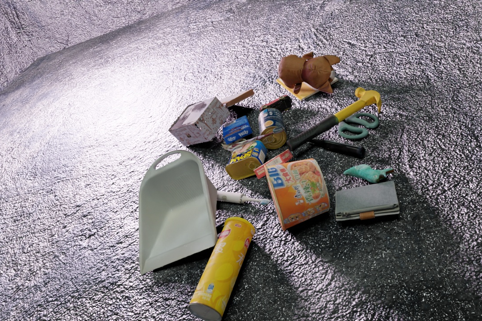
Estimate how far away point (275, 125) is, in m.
1.147
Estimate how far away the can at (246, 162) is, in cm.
111.5
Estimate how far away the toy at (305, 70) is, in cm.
131.6
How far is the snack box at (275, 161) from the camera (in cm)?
101.8
